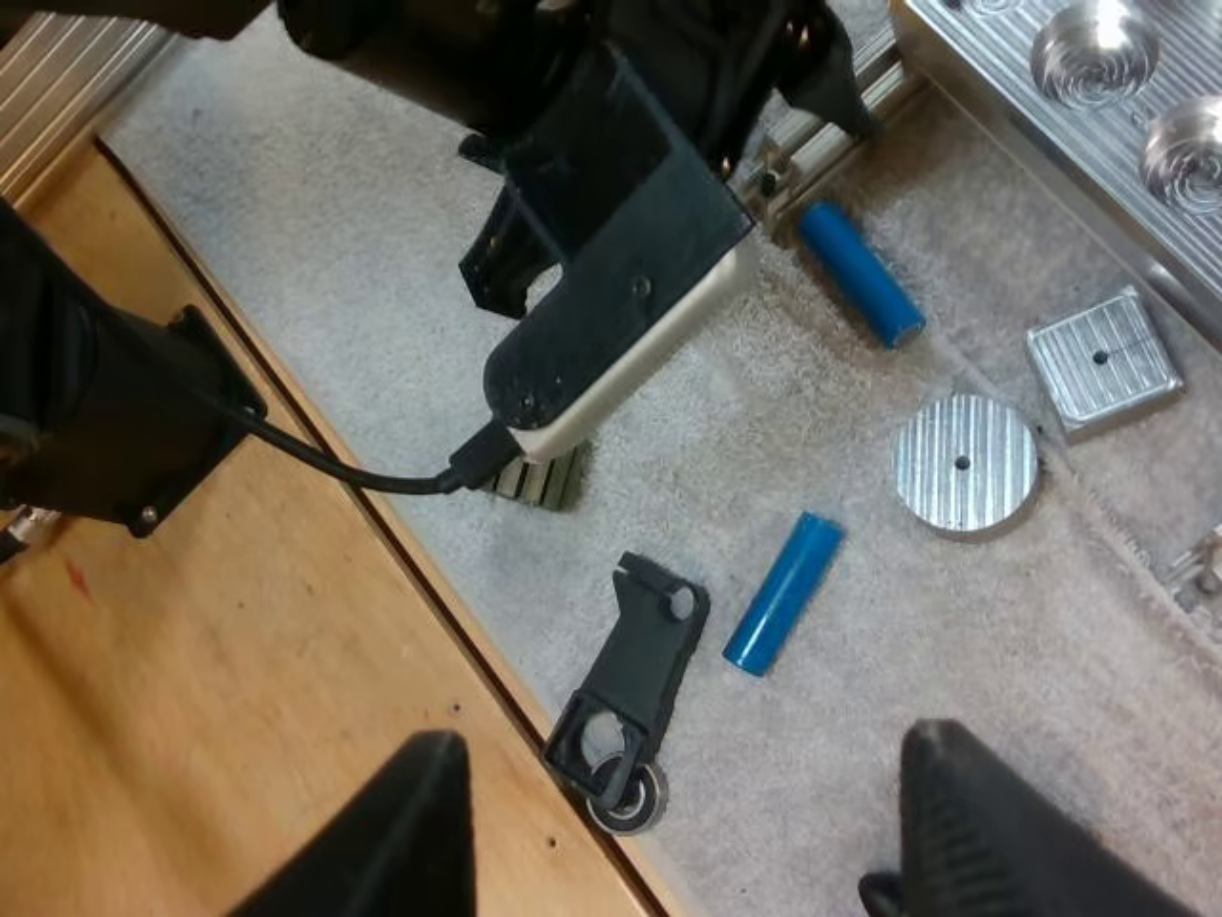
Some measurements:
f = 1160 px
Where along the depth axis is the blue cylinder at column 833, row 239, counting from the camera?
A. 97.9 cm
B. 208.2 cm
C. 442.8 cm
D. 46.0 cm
D
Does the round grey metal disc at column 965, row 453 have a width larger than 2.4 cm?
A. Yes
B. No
A
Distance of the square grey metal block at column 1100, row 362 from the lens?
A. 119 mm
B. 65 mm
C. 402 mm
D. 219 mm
C
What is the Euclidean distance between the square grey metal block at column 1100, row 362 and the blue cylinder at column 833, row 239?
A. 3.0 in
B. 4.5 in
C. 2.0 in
B
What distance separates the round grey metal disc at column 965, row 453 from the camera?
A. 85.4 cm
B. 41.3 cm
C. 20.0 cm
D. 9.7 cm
B
